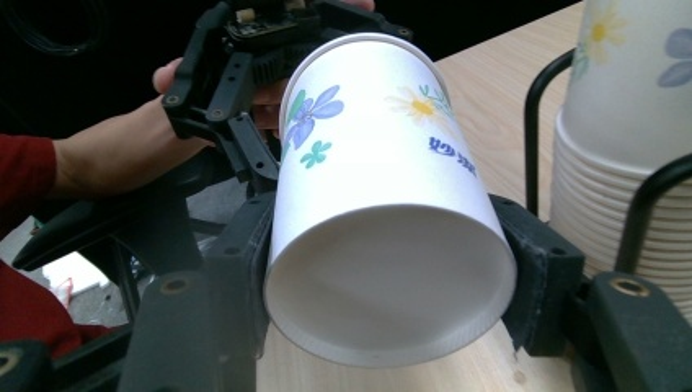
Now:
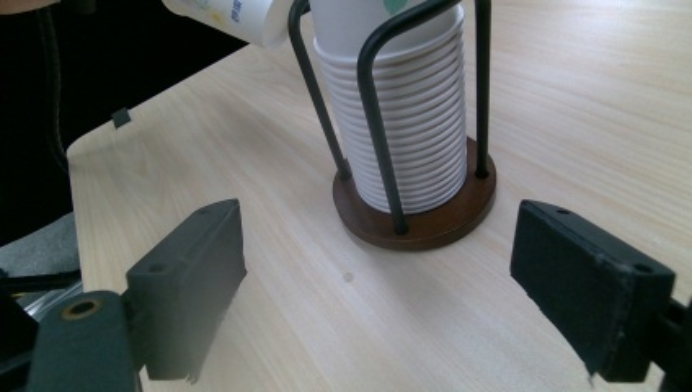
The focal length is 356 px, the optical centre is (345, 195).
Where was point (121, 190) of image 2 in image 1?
hidden
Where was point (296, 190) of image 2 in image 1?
hidden
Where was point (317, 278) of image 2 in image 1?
[481, 362]
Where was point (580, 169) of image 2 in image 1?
out of view
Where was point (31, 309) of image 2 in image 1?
[199, 245]
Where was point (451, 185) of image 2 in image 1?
out of view
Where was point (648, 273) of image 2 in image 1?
on the gripper
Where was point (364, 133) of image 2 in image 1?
[594, 237]
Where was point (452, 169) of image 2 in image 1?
out of view
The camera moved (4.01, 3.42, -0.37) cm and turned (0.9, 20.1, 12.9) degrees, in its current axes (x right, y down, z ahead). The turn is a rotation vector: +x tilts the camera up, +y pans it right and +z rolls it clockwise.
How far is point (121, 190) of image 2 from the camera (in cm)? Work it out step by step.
Same point in image 1: hidden, so can't triangulate
Estimated depth ≈ 33.8 cm
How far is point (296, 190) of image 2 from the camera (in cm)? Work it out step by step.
Same point in image 1: hidden, so can't triangulate
Estimated depth ≈ 27.3 cm
